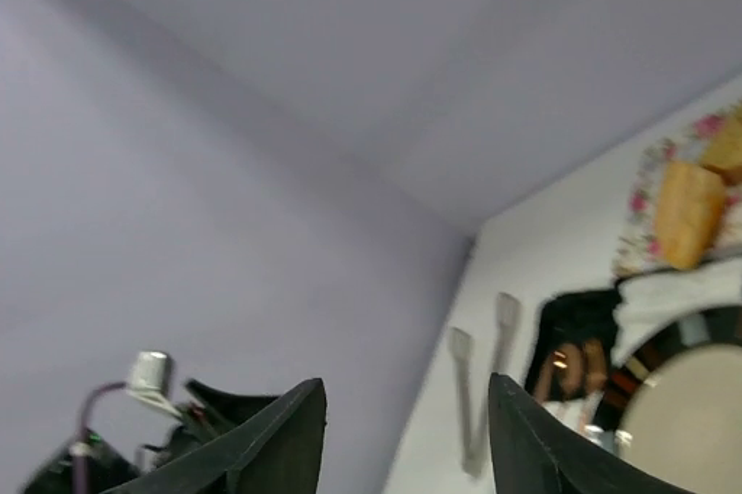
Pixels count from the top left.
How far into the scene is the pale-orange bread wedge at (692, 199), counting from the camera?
0.557 meters
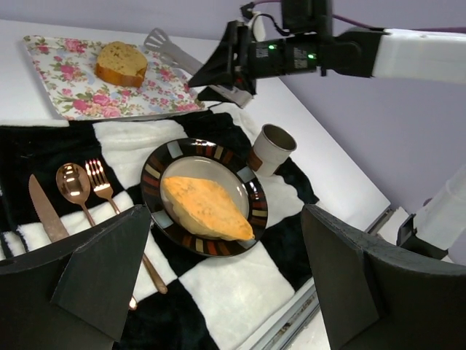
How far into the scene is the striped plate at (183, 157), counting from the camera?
0.493 meters
